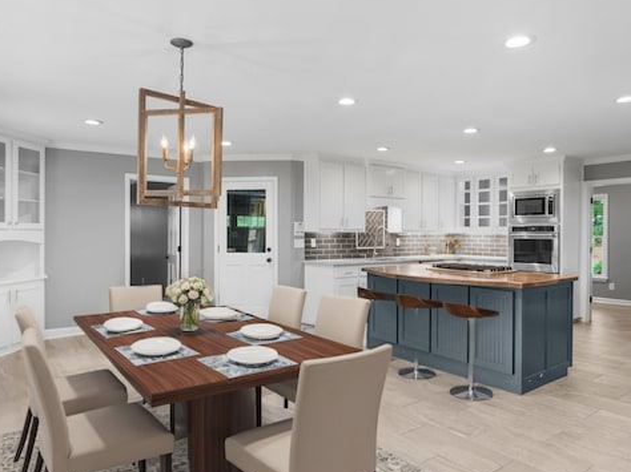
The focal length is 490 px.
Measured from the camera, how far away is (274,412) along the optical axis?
353 centimetres

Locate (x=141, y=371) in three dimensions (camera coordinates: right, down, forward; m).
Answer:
(-0.75, 0.59, 2.12)

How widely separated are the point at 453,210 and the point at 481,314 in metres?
4.82

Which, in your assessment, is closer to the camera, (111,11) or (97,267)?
(111,11)

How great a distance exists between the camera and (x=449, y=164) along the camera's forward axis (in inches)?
290

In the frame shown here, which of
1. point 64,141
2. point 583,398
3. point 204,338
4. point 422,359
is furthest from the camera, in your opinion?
point 64,141

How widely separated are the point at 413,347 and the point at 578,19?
3.20 metres

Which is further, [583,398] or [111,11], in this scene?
[583,398]

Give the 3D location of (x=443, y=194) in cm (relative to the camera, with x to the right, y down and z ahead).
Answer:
(218, -70, 824)

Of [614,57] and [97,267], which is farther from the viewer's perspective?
[97,267]

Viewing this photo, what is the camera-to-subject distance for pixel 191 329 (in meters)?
2.89

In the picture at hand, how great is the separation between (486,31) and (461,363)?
2.88 m

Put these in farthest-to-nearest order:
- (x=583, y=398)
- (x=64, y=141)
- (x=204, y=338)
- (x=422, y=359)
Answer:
(x=64, y=141)
(x=422, y=359)
(x=583, y=398)
(x=204, y=338)

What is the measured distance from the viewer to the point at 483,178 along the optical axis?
26.3ft

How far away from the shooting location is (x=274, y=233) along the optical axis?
6.53 m

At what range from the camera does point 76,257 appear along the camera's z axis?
590cm

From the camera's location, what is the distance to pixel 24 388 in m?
4.09

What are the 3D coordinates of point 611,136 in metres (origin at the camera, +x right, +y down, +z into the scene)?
(3.19, -1.07, 5.20)

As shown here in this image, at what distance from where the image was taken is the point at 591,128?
15.8 ft

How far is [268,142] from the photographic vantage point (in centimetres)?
573

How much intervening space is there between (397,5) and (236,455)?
2.12 metres

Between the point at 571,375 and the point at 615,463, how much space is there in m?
1.75

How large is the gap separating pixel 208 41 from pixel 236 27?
27 cm
